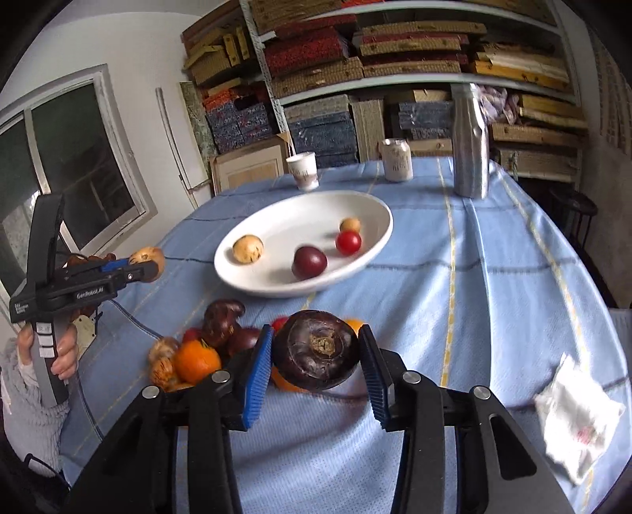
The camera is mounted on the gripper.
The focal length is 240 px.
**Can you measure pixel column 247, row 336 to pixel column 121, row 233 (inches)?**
56.9 inches.

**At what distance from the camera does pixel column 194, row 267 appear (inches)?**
15.9 inches.

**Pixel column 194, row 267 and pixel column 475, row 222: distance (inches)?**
18.5 inches.

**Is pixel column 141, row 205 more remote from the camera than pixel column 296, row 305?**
Yes.

